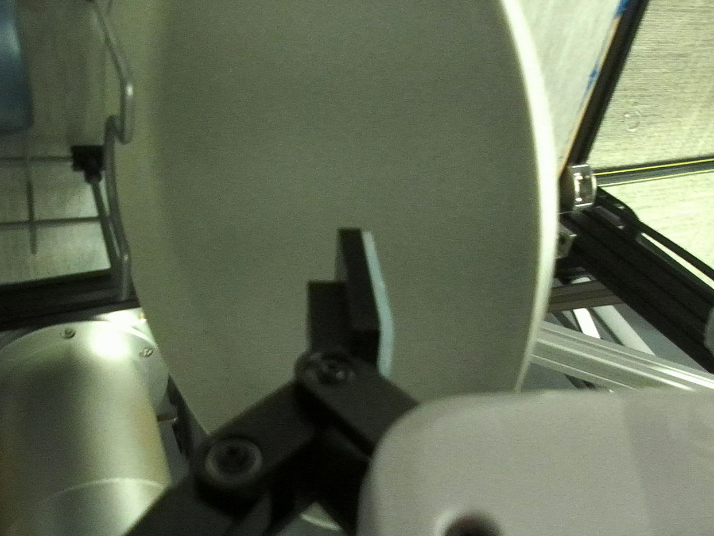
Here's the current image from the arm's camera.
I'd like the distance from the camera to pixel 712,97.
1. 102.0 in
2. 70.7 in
2. 70.7 in
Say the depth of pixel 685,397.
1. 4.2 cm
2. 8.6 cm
2. 8.6 cm
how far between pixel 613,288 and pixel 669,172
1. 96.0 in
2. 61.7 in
2. 61.7 in
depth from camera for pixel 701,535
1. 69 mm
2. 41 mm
1. 69 mm
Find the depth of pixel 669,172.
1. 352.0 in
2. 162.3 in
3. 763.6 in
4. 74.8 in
4. 74.8 in
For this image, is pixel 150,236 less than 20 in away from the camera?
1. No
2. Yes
2. Yes
